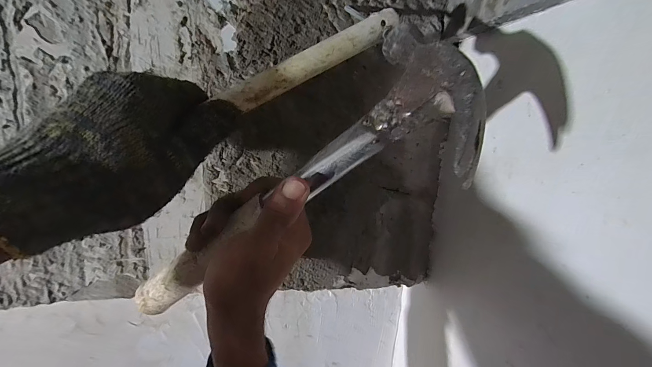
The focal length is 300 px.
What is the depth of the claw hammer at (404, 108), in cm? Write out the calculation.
Opposite edges: (420, 33), (147, 315)
Actual size parallel to the image plane ~ 27.4 cm
Apparent size = sqrt((420 - 147)**2 + (315 - 33)**2) = 392 px
Distance = focal length * actual size / apparent size = 300 * 27.4 / 392 = 21.0 cm
